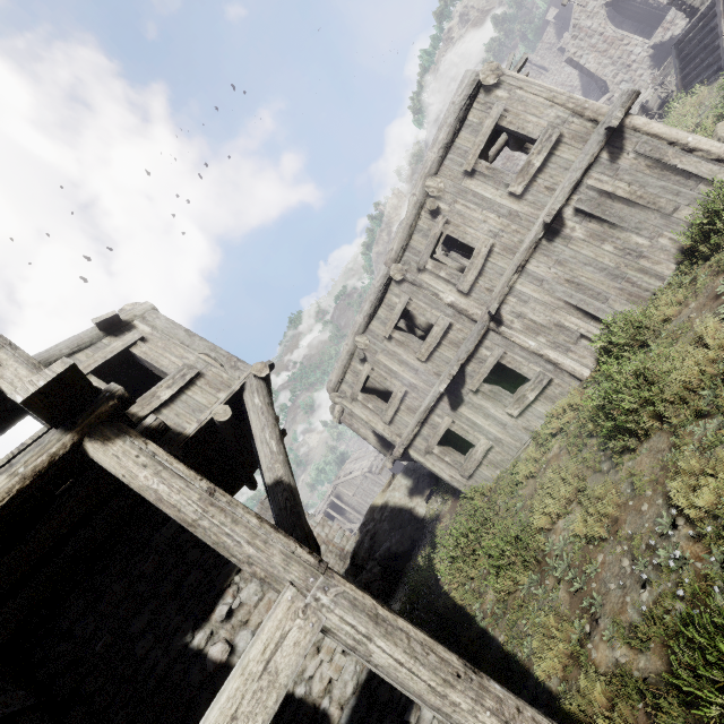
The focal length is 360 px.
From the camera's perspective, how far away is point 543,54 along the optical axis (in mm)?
48938

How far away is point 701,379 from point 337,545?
67.0 ft

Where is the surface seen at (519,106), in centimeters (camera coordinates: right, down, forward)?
(322, -520, 738)

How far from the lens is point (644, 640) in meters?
3.49

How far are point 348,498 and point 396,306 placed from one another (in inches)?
1778

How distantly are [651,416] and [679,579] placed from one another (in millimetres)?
2325

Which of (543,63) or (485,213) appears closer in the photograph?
(485,213)

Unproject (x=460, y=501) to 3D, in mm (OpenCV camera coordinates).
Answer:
(3153, 4450, 11531)

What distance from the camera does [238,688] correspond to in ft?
8.59

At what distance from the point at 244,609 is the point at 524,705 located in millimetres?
3413

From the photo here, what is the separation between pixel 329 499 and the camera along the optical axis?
48406mm

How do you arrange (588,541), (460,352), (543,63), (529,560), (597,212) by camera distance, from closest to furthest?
(588,541), (529,560), (597,212), (460,352), (543,63)

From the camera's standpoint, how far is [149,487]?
3.33 metres

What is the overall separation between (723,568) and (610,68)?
35.1 metres

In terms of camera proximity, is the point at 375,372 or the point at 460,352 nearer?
the point at 460,352

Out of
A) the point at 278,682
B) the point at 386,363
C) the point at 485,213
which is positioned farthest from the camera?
the point at 386,363

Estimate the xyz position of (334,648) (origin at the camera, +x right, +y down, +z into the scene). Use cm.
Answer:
(-35, 363, 458)

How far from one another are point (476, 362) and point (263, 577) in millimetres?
7597

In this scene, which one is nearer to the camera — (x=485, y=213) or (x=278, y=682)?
(x=278, y=682)

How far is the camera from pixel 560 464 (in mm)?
7191

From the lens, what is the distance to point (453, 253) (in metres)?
15.3

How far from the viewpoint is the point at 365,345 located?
34.6 feet

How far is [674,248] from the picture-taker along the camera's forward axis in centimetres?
714
